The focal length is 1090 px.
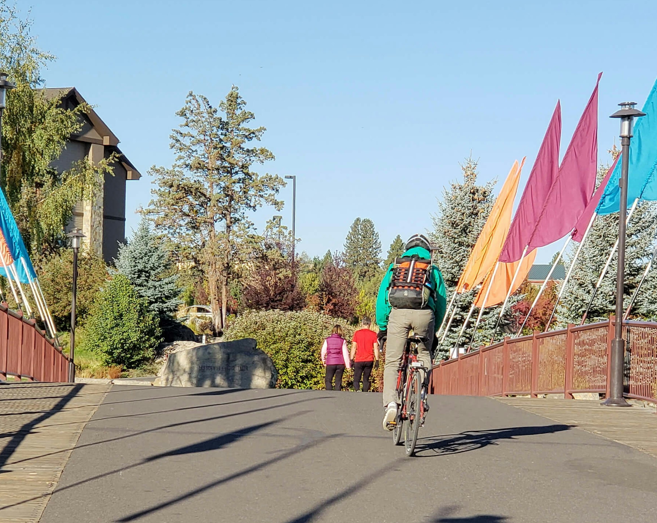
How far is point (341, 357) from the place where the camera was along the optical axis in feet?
75.7

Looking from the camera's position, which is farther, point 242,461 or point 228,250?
point 228,250

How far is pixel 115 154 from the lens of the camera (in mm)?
38981

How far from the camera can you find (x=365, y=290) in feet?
240

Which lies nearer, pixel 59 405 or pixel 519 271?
pixel 59 405

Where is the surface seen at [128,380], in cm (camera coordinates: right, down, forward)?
(-682, 406, 3749)

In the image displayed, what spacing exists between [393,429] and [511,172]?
62.4ft

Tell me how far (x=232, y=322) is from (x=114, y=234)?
2889 cm

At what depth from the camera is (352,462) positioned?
30.2ft

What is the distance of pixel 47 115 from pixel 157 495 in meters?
28.7

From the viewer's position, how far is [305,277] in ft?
220

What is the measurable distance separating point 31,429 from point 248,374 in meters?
20.3

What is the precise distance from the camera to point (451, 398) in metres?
15.9

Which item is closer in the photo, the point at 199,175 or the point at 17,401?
the point at 17,401

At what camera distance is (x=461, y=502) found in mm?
7610

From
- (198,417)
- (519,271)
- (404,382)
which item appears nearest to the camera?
(404,382)

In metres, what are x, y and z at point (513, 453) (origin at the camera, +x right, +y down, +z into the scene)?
(1.68, 1.74, 9.99)

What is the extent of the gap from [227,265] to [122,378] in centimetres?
2485

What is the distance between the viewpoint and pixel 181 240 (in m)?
64.4

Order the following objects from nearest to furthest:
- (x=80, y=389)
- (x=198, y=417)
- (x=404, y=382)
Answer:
(x=404, y=382)
(x=198, y=417)
(x=80, y=389)

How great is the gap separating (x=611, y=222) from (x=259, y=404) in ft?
102

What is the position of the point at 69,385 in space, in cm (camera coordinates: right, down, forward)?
(-364, 175, 1543)

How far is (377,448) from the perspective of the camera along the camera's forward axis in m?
10.1
